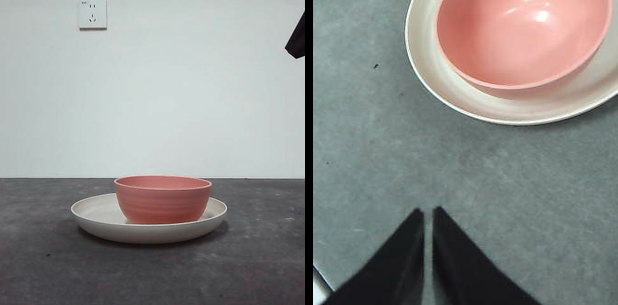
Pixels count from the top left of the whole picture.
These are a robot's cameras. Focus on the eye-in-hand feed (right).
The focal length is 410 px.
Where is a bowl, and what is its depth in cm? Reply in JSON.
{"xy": [524, 14], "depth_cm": 35.0}
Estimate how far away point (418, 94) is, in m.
0.354
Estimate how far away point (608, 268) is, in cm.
25.6
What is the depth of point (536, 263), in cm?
26.9
